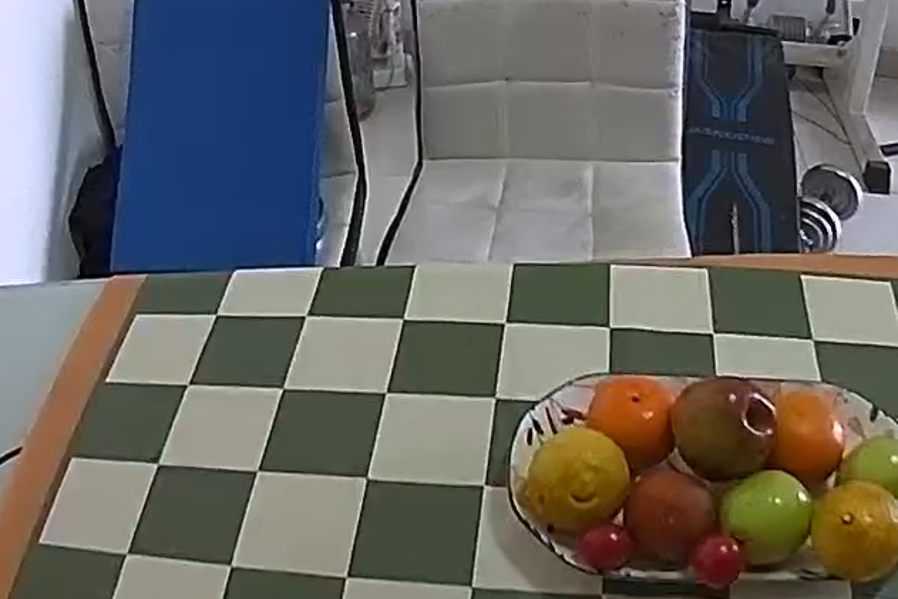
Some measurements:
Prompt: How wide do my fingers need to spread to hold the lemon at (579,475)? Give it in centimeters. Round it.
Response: That'd be about 6 centimeters.

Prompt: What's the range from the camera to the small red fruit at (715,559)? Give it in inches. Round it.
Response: I'd estimate 19 inches.

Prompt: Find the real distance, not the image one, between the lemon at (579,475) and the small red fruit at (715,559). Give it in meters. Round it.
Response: 0.09 meters

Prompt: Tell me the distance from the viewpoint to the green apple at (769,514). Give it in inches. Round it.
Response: About 19 inches.

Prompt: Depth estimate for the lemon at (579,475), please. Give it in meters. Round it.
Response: Somewhere near 0.50 meters.

